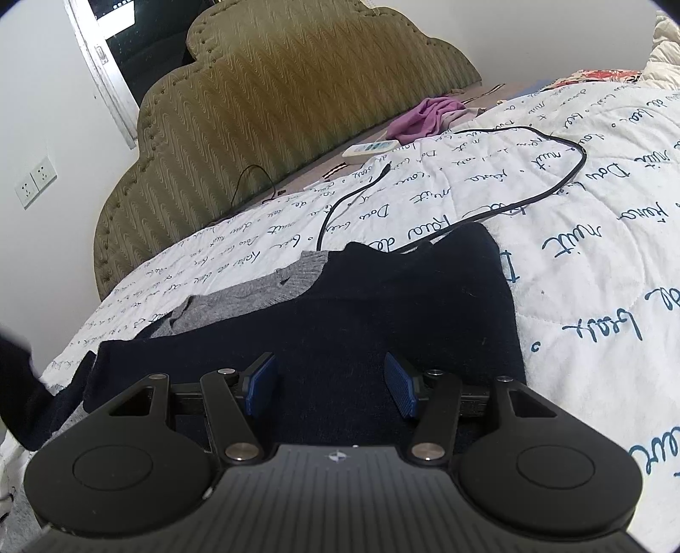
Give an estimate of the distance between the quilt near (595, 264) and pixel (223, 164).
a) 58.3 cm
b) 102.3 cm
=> b
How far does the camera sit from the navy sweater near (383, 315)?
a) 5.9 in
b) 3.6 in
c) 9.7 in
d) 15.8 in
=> a
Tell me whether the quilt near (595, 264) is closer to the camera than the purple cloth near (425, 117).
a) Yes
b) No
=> a
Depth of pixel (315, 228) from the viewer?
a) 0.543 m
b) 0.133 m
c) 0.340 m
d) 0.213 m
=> c
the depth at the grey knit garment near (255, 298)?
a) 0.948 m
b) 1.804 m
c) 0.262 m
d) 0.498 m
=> c
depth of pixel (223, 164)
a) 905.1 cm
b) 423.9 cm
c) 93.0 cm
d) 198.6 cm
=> c
